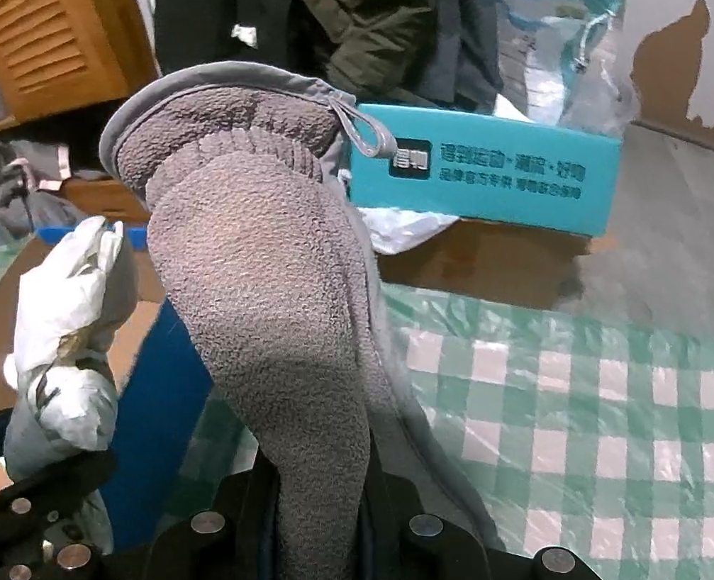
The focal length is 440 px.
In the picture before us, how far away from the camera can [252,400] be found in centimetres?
8.6

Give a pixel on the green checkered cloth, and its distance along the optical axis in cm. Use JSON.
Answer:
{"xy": [620, 413], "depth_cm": 32.5}

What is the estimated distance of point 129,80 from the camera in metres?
0.662

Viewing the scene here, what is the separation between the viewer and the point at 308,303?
9.2 cm

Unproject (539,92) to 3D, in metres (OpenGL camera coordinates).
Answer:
(0.237, 0.257, -0.490)

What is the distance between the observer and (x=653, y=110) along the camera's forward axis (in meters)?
1.295

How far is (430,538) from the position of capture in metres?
0.070

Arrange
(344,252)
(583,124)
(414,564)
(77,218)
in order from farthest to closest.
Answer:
(77,218) → (583,124) → (344,252) → (414,564)

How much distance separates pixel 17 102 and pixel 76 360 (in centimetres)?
99.1

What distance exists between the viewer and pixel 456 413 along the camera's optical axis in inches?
13.45

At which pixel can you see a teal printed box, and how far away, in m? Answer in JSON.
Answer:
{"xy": [486, 171], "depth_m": 0.516}

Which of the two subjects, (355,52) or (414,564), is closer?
(414,564)

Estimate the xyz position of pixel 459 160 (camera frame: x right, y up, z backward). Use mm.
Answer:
(127, 160, -514)

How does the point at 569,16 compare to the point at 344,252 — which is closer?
the point at 344,252

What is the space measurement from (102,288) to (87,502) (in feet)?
0.267

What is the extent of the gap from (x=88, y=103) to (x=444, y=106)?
67.6cm

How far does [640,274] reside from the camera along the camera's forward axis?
2.929ft

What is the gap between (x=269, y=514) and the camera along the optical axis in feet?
0.252

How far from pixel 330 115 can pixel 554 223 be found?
487 millimetres
